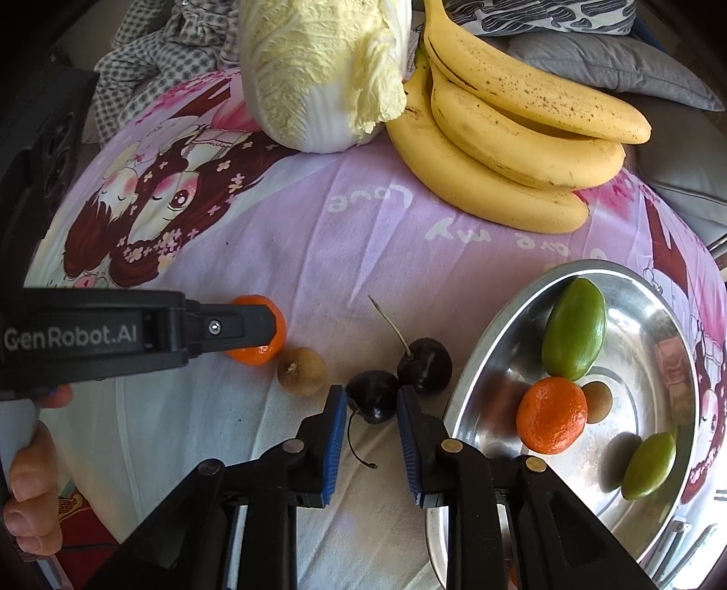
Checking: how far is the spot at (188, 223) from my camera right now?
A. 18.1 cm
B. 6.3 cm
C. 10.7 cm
A
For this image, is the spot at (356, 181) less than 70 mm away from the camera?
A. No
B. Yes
A
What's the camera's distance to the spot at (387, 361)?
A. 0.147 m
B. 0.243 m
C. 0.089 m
A
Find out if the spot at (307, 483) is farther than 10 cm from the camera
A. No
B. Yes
A
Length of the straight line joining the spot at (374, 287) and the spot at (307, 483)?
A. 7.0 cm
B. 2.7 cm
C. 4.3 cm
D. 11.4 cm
D
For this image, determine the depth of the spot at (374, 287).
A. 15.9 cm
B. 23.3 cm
A
